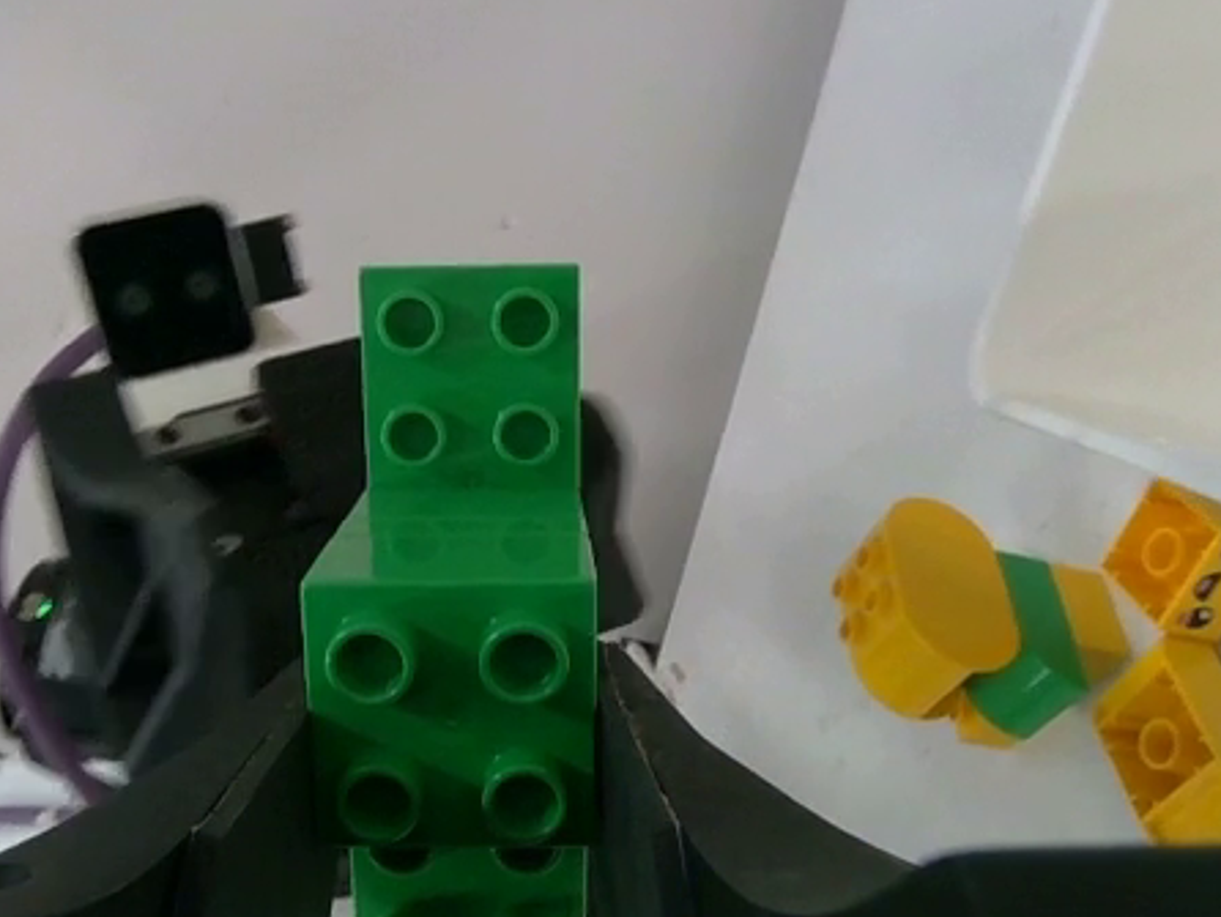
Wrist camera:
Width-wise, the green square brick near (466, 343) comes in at 3 cm.
